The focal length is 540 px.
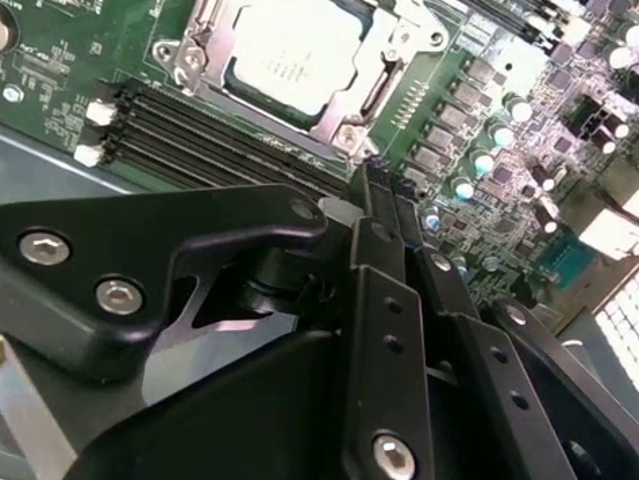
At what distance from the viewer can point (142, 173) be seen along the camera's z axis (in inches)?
9.59

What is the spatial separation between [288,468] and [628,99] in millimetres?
210

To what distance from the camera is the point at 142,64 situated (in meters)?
0.220

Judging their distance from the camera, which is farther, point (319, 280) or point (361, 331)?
point (319, 280)

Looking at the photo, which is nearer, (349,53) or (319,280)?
(319,280)

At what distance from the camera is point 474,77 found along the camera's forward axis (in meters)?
0.209

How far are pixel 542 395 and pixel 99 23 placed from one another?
20.6cm

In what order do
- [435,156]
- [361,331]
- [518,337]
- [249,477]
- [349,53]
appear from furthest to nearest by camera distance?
[435,156] → [349,53] → [518,337] → [361,331] → [249,477]

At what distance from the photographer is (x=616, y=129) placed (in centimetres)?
21.2

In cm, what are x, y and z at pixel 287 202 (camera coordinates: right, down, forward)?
(-0.7, -0.8, 11.1)

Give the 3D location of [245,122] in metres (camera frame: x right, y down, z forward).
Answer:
(-0.032, -0.050, 0.230)

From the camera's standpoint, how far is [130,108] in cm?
22.3

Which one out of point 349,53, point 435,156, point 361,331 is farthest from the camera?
point 435,156

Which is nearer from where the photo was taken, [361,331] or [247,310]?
[361,331]

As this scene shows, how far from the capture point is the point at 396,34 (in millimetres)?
205

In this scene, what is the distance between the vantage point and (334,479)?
6.2 cm

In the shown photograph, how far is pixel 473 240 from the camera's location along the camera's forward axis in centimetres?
25.6

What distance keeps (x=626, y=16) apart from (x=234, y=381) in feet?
0.690

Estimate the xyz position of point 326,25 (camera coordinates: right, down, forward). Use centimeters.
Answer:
(0.3, -8.1, 20.1)

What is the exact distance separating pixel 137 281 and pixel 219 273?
0.034m

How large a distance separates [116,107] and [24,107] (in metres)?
0.048

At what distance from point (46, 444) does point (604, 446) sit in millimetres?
86

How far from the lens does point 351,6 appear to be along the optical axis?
0.199 metres
